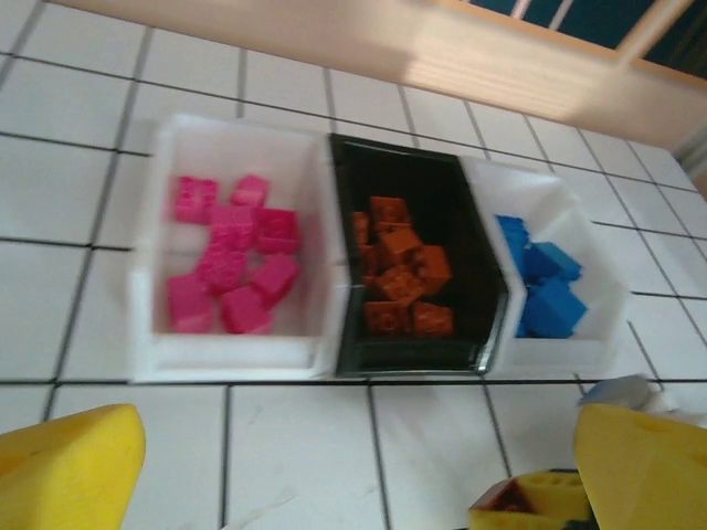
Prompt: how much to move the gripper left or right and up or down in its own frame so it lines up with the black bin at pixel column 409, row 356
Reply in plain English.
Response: The in-plane displacement from the gripper axis to the black bin at pixel column 409, row 356 amounts to 3.7 cm to the right and 11.5 cm down.

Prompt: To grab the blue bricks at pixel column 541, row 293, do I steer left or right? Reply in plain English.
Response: From the hand's current position, the blue bricks at pixel column 541, row 293 are to the right.

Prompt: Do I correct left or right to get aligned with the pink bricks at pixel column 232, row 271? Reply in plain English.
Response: The side of the gripper that the pink bricks at pixel column 232, row 271 is on is the left.

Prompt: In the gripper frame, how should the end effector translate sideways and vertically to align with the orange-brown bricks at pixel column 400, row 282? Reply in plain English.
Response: The alignment correction needed for the orange-brown bricks at pixel column 400, row 282 in gripper coordinates is 3.7 cm to the right and 9.5 cm down.

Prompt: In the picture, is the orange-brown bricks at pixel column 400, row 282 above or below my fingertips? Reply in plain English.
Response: The orange-brown bricks at pixel column 400, row 282 appears above the fingertips in the picture.

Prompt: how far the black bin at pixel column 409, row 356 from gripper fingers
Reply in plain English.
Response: Distance from the fingertips to the black bin at pixel column 409, row 356: 21.1 cm.

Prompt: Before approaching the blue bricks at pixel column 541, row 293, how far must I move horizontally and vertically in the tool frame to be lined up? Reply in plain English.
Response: In the gripper's own frame, pointing the fingers straight at the blue bricks at pixel column 541, row 293 calls for a shift of 14.8 cm to the right and 9.9 cm down.

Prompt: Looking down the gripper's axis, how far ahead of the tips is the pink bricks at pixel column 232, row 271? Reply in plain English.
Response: The gripper's remaining advance to be level with the pink bricks at pixel column 232, row 271 is 20.6 cm.

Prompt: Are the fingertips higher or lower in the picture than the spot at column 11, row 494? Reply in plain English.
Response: In the picture, the fingertips appear higher than the spot at column 11, row 494.

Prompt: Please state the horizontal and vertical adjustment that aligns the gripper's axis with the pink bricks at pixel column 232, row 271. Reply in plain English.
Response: The sideways and vertical offset from the gripper's axis to the pink bricks at pixel column 232, row 271 is 8.7 cm to the left and 6.7 cm down.

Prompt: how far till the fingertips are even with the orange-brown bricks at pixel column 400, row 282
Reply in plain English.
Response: Counting only the direction the gripper points, the orange-brown bricks at pixel column 400, row 282 are ahead of the jaw tips by 24.2 cm.

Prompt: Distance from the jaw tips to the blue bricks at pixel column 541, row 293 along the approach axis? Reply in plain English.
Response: The forward distance from the fingertips along the gripper's pointing direction to the blue bricks at pixel column 541, row 293 is 23.2 cm.

